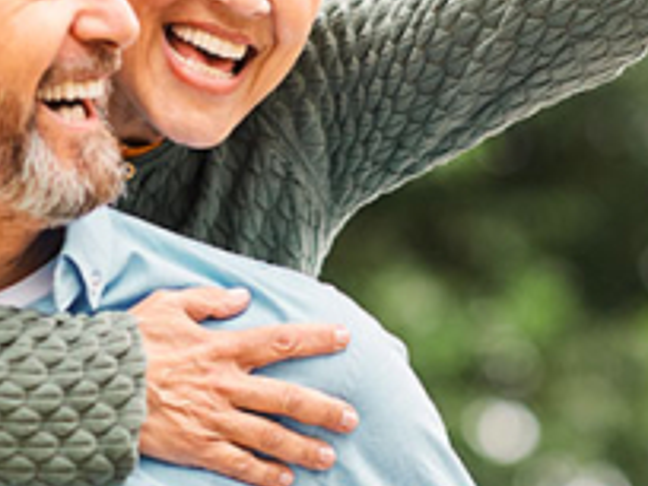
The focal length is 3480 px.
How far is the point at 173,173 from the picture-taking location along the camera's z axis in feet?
10.6

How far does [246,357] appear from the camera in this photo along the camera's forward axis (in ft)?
8.55

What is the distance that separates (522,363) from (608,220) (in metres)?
1.96

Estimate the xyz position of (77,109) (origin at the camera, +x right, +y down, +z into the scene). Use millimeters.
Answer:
(-176, -96, 2490)

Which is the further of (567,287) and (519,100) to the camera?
(567,287)

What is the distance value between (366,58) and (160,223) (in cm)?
25

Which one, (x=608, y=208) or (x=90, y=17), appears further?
(x=608, y=208)

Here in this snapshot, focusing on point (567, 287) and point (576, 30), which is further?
point (567, 287)

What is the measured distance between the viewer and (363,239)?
13.2 meters

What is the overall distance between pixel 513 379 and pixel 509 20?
9.32 meters

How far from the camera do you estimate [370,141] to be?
3.25 m

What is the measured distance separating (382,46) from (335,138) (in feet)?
0.32

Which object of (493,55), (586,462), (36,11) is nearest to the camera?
(36,11)

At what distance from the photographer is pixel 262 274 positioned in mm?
2736

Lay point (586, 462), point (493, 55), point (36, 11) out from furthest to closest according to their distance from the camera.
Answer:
point (586, 462)
point (493, 55)
point (36, 11)

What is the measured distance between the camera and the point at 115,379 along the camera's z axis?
2546 millimetres

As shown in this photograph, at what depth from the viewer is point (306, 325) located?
8.66ft

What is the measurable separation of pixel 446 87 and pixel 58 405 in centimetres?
80

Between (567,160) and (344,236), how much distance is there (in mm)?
1233

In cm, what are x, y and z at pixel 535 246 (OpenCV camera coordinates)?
(83, 1, 1375)

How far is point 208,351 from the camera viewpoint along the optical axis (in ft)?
8.54

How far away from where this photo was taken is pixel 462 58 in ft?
10.5

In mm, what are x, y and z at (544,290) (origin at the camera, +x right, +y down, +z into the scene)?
(779, 168, 12334)
